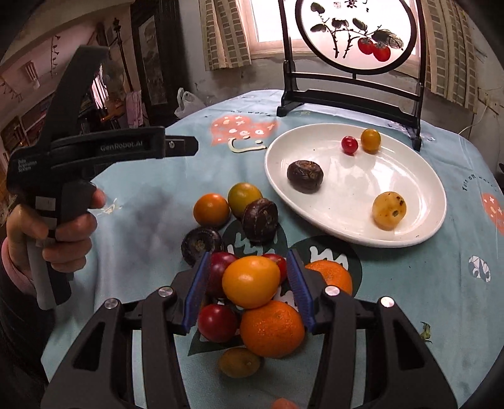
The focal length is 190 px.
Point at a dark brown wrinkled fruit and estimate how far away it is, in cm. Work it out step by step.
Location: (260, 222)
Opposite edges: (260, 198), (260, 243)
Size in the image = 243 - 198 = 45 px
Real size: about 4.2 cm
Distance = focal length * real size / size in the image = 190 * 4.2 / 45 = 17.7 cm
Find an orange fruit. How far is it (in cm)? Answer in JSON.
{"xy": [272, 330], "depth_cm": 10.2}
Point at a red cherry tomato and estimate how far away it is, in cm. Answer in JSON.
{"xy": [217, 321], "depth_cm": 11.7}
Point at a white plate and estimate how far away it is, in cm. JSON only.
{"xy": [338, 209], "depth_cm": 19.7}
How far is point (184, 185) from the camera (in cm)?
27.7
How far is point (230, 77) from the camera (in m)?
1.171
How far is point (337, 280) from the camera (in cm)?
11.8
